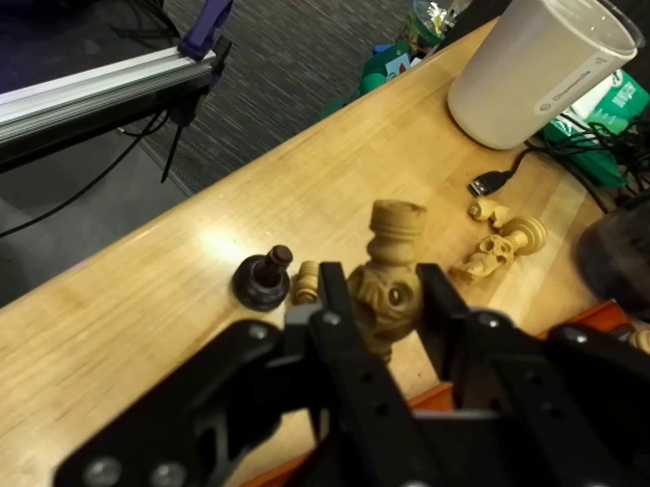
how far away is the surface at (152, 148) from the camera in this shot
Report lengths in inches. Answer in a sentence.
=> I'd say 60.0 inches.
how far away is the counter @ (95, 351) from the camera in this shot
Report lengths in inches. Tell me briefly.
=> Close to 8.3 inches.
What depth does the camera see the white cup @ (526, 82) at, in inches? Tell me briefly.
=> Approximately 15.5 inches.
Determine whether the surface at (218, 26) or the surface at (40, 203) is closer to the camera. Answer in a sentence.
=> Pretty sure it's the surface at (218, 26).
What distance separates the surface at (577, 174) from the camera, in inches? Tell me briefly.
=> Looks like 19.6 inches.
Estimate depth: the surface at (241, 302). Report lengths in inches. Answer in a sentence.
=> The camera is 10.0 inches from the surface at (241, 302).
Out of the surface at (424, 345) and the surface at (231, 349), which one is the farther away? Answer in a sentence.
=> The farther one is the surface at (424, 345).
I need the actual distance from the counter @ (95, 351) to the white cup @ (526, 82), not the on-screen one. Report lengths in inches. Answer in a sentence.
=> They're about 14.1 inches apart.
